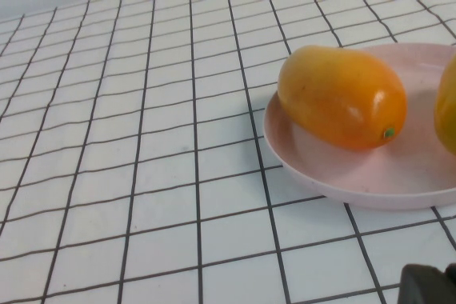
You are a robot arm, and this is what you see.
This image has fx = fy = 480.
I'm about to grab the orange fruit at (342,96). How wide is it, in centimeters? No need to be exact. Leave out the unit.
6
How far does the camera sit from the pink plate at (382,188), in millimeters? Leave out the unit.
301
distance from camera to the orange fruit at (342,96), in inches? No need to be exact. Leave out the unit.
12
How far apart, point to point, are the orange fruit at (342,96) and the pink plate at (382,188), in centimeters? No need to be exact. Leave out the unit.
6
